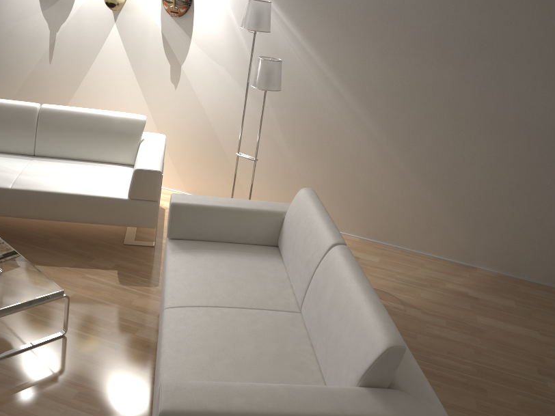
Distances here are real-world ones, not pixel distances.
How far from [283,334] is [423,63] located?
7.98 ft

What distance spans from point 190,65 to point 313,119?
3.53 ft

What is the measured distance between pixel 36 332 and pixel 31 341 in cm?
8

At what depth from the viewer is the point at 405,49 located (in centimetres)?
414

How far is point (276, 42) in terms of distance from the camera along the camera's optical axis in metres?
4.38

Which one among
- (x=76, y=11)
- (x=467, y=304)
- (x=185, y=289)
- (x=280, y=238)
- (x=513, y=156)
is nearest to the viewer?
(x=185, y=289)

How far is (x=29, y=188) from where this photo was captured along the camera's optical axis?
3606mm

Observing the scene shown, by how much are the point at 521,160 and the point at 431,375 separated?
180 centimetres

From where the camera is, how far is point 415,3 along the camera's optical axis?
403 centimetres

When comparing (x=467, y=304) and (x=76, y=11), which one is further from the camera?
(x=76, y=11)

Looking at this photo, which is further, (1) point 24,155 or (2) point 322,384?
(1) point 24,155

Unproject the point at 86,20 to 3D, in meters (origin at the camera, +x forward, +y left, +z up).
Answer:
(4.76, 1.58, 1.54)

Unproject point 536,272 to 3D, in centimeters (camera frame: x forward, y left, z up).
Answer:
(438, -184, -45)

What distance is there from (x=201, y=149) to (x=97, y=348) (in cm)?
222

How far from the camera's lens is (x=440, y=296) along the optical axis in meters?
3.98

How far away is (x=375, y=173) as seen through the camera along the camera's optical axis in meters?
4.48

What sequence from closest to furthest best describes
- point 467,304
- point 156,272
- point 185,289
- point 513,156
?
point 185,289
point 156,272
point 467,304
point 513,156

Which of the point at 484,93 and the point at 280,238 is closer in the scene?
the point at 280,238

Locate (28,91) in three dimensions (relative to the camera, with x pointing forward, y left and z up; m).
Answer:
(5.12, 2.18, 1.01)

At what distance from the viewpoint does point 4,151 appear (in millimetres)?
4067

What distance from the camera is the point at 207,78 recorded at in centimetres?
462

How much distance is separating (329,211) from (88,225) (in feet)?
5.87

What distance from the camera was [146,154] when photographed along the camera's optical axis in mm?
3925
